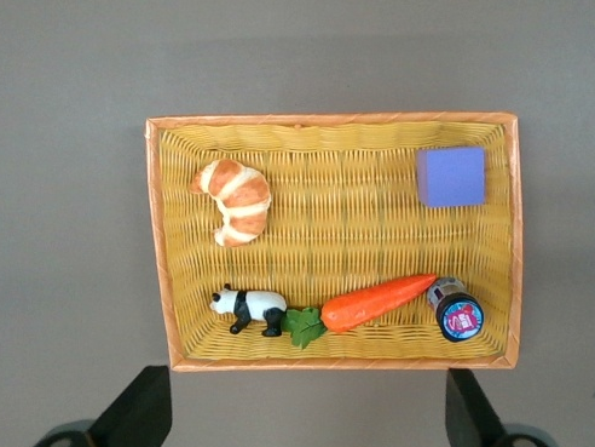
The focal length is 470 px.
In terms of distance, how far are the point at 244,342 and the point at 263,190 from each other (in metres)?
0.182

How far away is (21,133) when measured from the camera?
1.933ft

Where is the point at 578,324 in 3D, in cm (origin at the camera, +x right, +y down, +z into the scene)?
(35.3, 12.6, 55.9)

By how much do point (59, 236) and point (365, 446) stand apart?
0.471 m

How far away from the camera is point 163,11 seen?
55.3 cm

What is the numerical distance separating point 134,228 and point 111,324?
128mm

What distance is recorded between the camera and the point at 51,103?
58.1 centimetres

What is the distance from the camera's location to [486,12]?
51.9 centimetres

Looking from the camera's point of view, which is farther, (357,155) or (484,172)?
(357,155)

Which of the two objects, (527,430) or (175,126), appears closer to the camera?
(175,126)

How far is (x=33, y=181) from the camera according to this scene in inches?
23.48

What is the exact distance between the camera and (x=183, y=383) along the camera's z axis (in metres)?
0.619

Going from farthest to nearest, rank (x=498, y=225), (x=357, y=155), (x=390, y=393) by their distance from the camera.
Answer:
(x=390, y=393) > (x=357, y=155) > (x=498, y=225)

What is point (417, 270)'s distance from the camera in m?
0.562

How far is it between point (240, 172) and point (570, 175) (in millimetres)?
391

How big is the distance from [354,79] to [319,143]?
8.8 cm

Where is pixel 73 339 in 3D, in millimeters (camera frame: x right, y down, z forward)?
(-285, 148, 622)

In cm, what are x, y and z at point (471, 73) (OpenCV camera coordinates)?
(20.3, -17.6, 53.0)

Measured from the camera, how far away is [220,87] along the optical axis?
0.560 metres

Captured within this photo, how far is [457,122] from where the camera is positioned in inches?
19.13

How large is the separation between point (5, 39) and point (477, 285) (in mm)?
628

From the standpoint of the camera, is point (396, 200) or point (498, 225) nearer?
point (498, 225)

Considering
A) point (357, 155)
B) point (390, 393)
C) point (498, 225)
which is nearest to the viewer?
point (498, 225)
